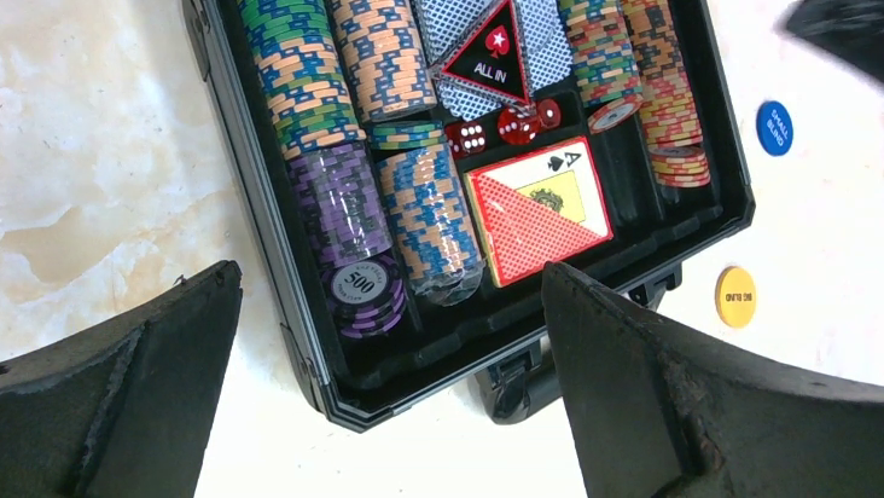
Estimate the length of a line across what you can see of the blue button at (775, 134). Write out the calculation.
Physical size: about 4.8 cm
Opposite edges: (775, 102), (775, 155)
Apparent size = 155 - 102 = 53 px
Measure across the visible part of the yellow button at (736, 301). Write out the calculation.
Physical size: about 4.9 cm
Opposite edges: (736, 266), (736, 328)
Apparent size = 328 - 266 = 62 px
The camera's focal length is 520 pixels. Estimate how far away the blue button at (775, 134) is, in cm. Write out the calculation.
Depth = focal length * physical size / apparent size = 520 * 4.8 / 53 = 47.1 cm
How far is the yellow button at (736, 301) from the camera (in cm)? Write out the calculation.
Depth = focal length * physical size / apparent size = 520 * 4.9 / 62 = 41.1 cm
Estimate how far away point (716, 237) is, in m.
0.333
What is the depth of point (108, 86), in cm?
23.1
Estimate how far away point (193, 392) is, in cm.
11.3
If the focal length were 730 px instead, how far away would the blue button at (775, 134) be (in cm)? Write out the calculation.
Depth = focal length * physical size / apparent size = 730 * 4.8 / 53 = 66.1 cm
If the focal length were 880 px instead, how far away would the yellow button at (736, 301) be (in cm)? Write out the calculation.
Depth = focal length * physical size / apparent size = 880 * 4.9 / 62 = 69.5 cm
